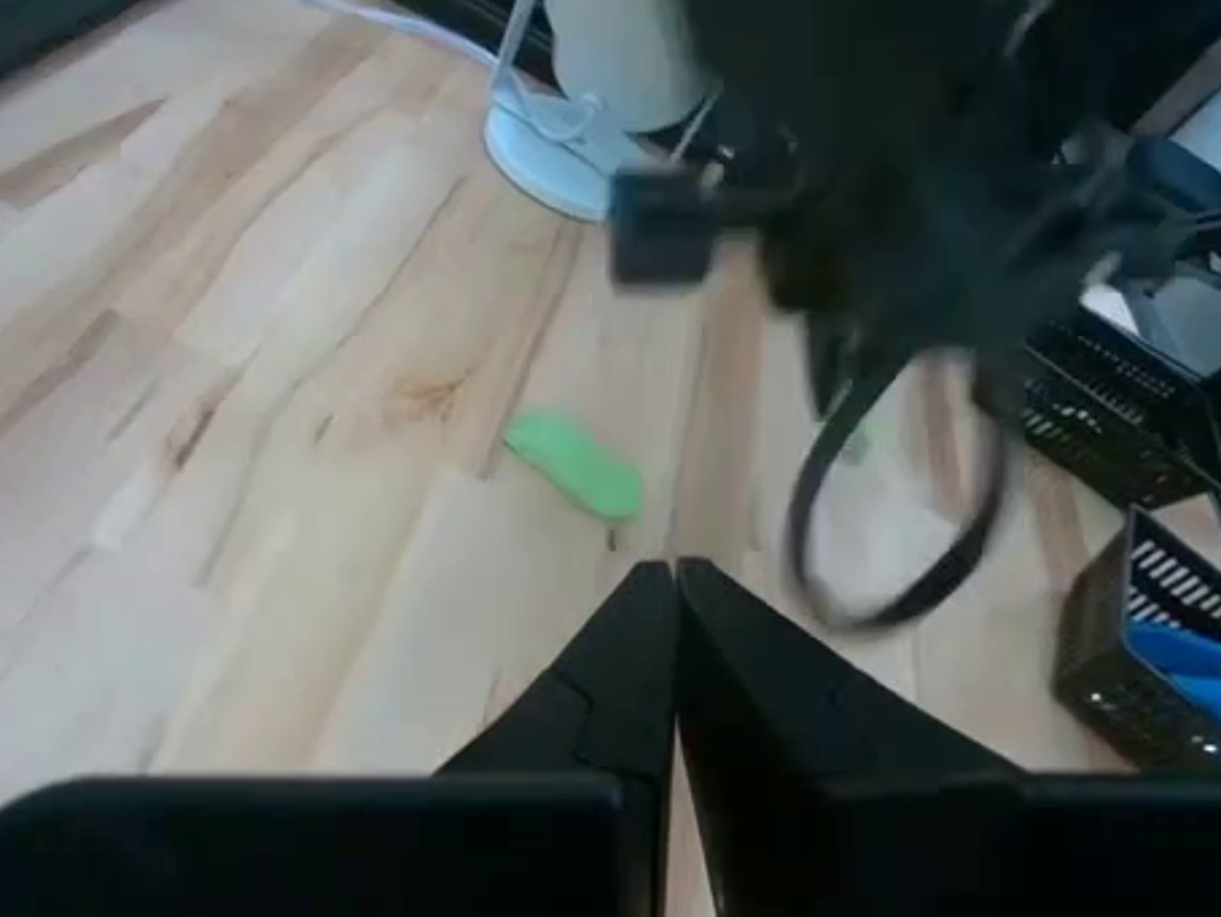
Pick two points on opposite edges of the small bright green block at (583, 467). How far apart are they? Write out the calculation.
Real size ≈ 6.3 cm
Edge pixels: (520, 417), (638, 511)
Size in pixels = √((638 − 520)² + (511 − 417)²) = 151 px
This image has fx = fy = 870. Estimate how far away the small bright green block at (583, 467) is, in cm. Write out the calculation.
Distance from the camera = focal length × real size / size in pixels = 870 × 6.3 / 151 = 36.3 cm
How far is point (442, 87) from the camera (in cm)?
49.8
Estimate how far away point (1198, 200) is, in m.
2.39
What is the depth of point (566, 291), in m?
0.43
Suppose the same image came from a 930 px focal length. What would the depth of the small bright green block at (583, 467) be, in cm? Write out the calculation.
Distance from the camera = focal length × real size / size in pixels = 930 × 6.3 / 151 = 38.8 cm
